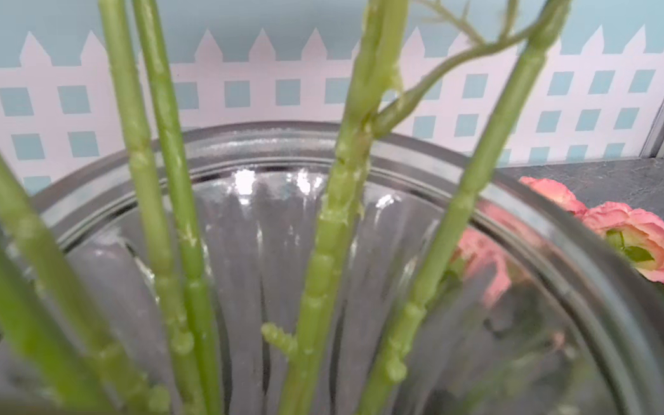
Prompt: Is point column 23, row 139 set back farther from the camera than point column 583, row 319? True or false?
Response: true

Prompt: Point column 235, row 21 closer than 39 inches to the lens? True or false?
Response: true

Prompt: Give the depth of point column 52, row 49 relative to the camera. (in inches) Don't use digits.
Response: sixteen inches

